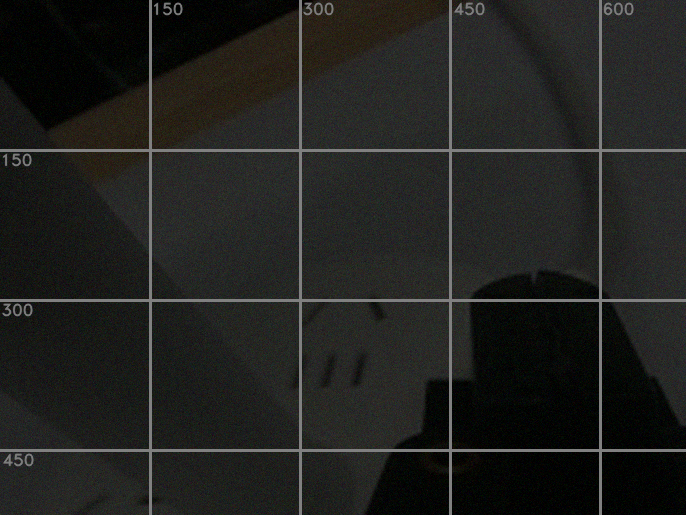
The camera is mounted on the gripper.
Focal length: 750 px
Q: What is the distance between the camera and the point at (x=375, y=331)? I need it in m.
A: 0.145 metres
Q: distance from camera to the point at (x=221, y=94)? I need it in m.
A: 0.328 metres
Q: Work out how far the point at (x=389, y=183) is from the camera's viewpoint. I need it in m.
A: 0.220 metres
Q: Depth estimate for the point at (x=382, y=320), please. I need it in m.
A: 0.147 metres
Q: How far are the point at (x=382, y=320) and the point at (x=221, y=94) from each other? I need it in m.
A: 0.206 metres
